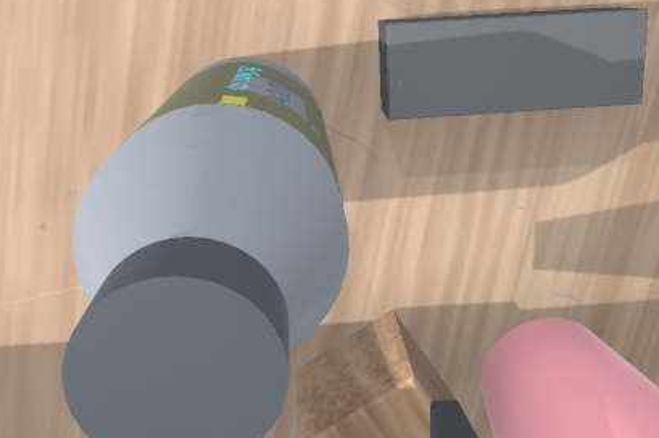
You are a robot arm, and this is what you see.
L/R offset from the gripper to the bottle	Left: 0.021m.
fingertip-to-cup displacement	Right: 0.071m, then down: 0.021m, then forward: 0.023m.
lateral correction for the block at (x=511, y=61)	Right.
end effector to the block at (x=511, y=61) axial	0.077m.
gap fingertips the block at (x=371, y=419)	0.060m.
end effector tip to point (x=319, y=55) distance	0.117m.
